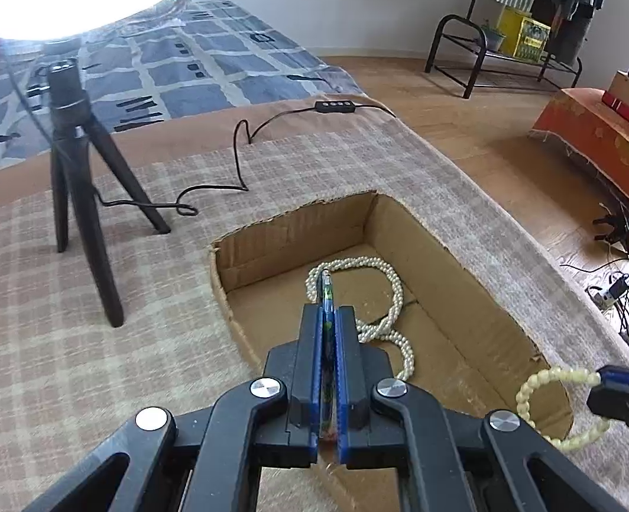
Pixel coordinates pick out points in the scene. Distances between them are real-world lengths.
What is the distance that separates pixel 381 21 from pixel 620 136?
1.35m

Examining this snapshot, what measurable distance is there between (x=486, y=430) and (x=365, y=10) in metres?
1.99

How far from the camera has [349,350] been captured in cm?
9.9

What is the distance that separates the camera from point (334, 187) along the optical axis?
0.42 metres

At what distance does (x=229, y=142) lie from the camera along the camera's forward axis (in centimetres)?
45.4

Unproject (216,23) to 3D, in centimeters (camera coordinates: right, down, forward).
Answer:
(-31.4, -71.1, 93.7)

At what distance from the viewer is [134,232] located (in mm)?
336

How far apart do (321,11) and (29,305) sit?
5.733 feet

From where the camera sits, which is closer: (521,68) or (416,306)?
(416,306)

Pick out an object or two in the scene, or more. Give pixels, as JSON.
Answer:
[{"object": "pale bead bracelet", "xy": [553, 406]}]

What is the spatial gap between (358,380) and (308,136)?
444 mm

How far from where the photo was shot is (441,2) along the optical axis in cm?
167.8

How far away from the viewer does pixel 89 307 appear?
0.27 metres

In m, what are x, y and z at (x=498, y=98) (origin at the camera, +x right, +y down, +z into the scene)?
(1.041, -0.870, 1.728)

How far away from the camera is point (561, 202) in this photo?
1.12 meters

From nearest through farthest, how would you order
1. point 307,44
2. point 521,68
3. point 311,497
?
point 311,497, point 307,44, point 521,68

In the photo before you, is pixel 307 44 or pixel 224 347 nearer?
pixel 224 347

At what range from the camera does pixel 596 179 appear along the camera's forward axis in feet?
4.22
